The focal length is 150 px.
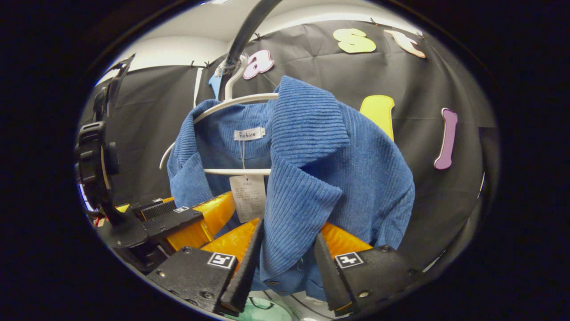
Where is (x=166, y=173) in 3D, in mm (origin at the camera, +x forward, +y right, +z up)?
(746, -849, -77)

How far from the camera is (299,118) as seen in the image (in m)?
0.111

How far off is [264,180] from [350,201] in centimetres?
12.5

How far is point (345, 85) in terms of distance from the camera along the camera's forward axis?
470 mm

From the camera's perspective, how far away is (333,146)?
107 millimetres

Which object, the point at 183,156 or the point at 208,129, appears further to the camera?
the point at 208,129

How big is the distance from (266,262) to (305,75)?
731 millimetres

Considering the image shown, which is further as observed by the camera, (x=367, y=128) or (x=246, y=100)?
(x=246, y=100)

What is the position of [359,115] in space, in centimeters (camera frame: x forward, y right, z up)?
(10.8, 6.5, 4.9)

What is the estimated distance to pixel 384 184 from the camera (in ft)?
0.349

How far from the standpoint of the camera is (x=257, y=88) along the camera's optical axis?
654mm

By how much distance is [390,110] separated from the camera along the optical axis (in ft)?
1.286

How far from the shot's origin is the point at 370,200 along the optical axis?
0.113m

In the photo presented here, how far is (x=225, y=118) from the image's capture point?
191 mm

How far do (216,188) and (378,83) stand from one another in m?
0.669

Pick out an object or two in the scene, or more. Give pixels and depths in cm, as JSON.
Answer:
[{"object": "paper tag", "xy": [248, 197], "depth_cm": 19.8}]

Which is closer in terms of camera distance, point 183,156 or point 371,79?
point 183,156

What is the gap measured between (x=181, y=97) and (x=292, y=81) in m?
1.080
